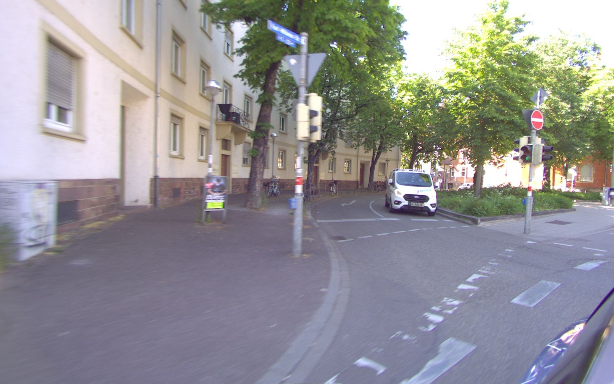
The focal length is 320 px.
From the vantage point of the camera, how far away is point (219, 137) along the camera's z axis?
1730 cm

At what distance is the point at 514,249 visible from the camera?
24.1 feet

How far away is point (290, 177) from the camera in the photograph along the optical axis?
28830mm

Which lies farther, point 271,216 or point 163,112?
point 163,112

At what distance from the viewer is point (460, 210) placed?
46.0ft

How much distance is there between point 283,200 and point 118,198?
1026cm

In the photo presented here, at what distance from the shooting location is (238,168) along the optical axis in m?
20.6

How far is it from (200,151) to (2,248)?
12.0 m

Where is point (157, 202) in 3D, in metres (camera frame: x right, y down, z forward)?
(-4.96, 0.47, 10.86)

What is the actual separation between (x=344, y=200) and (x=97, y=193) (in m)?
16.2

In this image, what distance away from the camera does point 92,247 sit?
5325mm

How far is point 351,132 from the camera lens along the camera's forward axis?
101 feet

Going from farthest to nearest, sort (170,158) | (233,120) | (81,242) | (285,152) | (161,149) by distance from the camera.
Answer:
(285,152), (233,120), (170,158), (161,149), (81,242)

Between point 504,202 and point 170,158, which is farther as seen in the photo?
point 504,202

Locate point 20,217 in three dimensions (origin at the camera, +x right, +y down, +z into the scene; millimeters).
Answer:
(-3855, 376, 4337)

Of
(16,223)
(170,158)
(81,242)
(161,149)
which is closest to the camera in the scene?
(16,223)

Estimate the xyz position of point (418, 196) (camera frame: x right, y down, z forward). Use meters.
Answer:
(4.91, 0.32, 13.52)

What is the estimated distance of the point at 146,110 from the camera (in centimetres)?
1027

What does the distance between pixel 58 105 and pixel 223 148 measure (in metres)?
13.5

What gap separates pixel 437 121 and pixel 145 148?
1623 centimetres

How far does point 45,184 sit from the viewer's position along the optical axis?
189 inches

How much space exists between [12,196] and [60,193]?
1648 mm

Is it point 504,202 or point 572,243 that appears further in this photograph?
point 504,202
